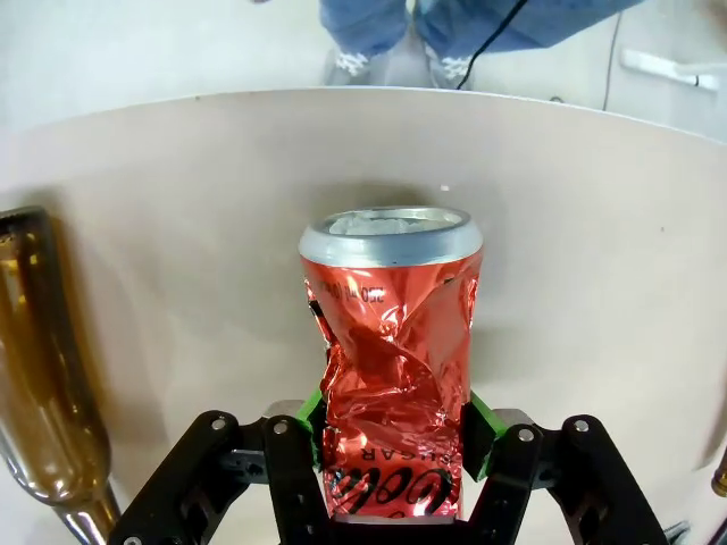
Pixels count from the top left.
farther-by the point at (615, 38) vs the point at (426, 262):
774 millimeters.
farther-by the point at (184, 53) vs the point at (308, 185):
676 millimeters.
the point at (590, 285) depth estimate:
154 millimeters.
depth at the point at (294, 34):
819 millimeters.
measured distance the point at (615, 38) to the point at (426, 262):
1247 millimeters.
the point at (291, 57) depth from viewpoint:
837 millimeters.
